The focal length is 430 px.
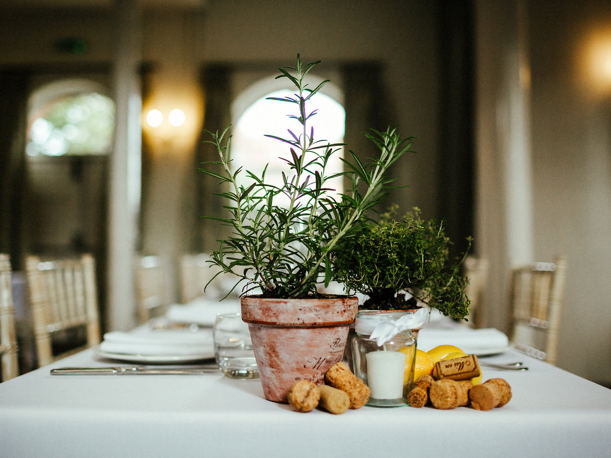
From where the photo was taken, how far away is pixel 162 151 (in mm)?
4905

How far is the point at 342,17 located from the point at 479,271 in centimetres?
348

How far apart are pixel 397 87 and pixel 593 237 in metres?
2.30

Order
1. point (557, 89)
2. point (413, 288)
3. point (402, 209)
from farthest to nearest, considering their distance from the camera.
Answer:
1. point (402, 209)
2. point (557, 89)
3. point (413, 288)

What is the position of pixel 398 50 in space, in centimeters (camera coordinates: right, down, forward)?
(95, -182, 441)

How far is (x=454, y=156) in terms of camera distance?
3901 millimetres

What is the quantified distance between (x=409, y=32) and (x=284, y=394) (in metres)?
4.56

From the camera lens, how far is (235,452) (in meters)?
0.48

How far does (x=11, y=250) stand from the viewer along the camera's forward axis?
16.8 feet

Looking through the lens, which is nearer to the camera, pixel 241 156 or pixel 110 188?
pixel 110 188

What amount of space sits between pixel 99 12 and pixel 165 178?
2.15 metres

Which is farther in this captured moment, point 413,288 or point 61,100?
point 61,100

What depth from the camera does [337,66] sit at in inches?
179

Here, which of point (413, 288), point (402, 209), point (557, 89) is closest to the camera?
point (413, 288)

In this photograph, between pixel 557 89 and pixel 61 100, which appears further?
pixel 61 100

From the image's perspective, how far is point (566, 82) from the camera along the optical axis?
309cm

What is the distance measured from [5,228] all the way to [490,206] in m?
5.26

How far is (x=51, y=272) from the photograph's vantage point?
1423mm

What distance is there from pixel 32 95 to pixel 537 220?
578 centimetres

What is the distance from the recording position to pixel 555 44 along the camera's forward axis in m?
3.16

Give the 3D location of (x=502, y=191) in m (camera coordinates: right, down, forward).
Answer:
(1.43, -0.27, 3.15)

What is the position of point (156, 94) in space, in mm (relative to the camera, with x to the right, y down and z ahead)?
(-1683, -1528, 4940)

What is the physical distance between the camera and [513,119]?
308 cm
